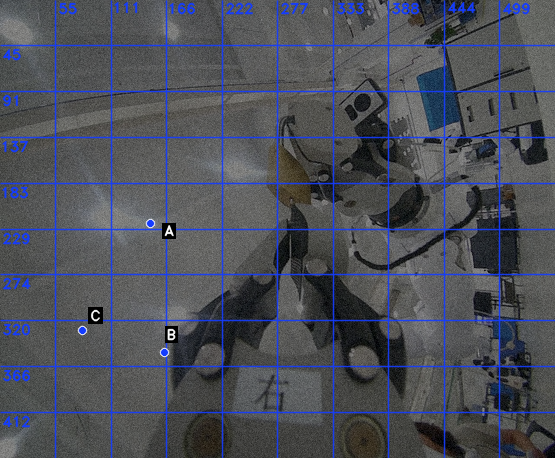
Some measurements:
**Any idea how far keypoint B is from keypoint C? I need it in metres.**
0.88 meters

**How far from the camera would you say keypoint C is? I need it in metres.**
1.89 meters

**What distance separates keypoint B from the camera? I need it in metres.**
2.33 meters

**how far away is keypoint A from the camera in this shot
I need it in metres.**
2.31 meters

